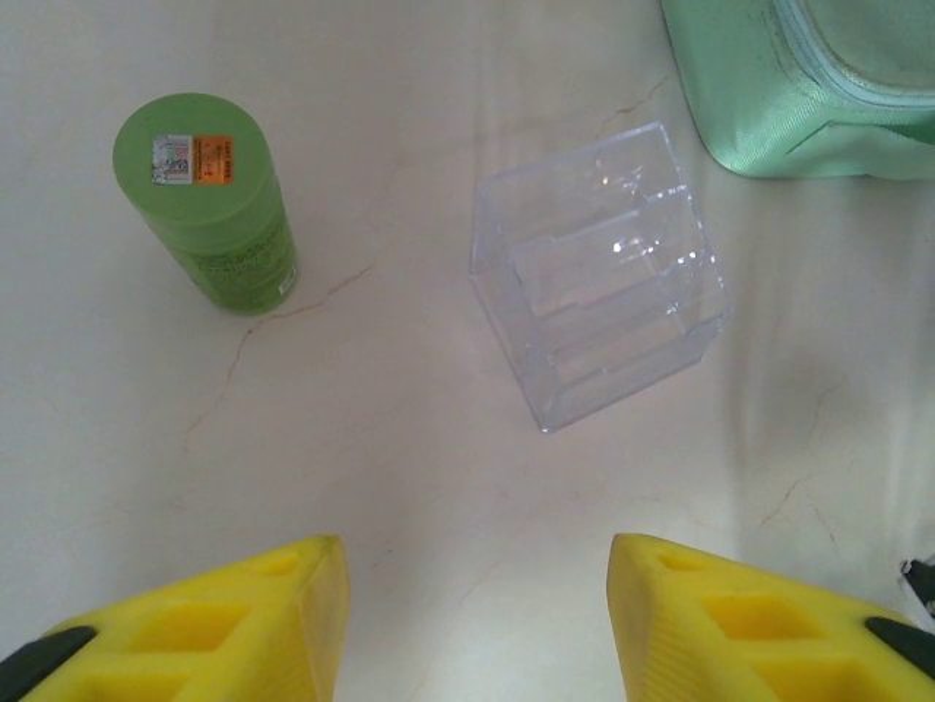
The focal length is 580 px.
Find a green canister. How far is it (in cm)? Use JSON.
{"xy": [193, 161], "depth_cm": 19.0}
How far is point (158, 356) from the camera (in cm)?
27.3
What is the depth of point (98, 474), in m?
0.26
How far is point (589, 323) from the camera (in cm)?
31.8
